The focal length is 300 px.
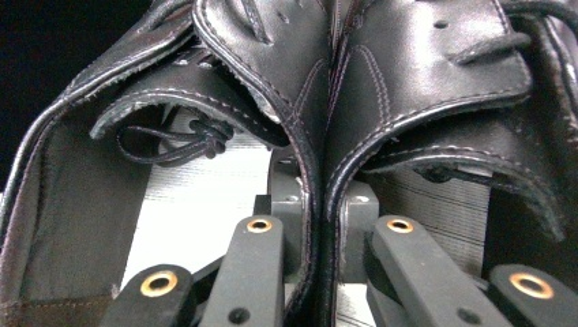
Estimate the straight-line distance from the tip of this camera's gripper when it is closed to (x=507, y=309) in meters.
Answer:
0.07

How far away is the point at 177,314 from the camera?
0.05m

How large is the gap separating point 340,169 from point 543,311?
49 millimetres

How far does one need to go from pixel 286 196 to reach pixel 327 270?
2.5 centimetres

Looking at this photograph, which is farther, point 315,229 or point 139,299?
point 315,229

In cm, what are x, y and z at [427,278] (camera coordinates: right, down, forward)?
(2.6, 2.2, 5.6)

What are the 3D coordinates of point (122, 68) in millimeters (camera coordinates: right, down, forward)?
(-49, -28, 87)

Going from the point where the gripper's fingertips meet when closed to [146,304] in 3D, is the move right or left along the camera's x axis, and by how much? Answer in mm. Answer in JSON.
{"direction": "left", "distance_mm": 34}

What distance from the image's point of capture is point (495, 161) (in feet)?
0.23

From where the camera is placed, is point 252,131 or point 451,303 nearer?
point 451,303

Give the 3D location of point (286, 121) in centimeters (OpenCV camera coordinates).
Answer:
(0.0, -1.2, 8.3)

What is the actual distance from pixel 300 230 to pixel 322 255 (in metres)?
0.01

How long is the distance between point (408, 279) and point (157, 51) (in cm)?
8.9

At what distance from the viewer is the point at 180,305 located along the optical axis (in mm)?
52

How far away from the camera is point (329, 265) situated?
0.09m

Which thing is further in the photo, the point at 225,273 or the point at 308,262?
the point at 308,262

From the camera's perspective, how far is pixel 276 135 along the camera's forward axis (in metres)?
0.09

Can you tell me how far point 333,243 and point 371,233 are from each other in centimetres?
1.2

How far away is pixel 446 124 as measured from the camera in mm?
79

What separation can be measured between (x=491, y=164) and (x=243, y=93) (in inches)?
2.72

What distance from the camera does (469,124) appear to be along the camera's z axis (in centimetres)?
7.7

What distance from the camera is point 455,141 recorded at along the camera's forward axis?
75mm

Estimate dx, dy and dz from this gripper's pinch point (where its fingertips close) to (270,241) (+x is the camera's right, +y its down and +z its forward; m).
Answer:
(-0.013, 0.011, -0.046)

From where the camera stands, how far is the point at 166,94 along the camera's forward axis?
81 mm
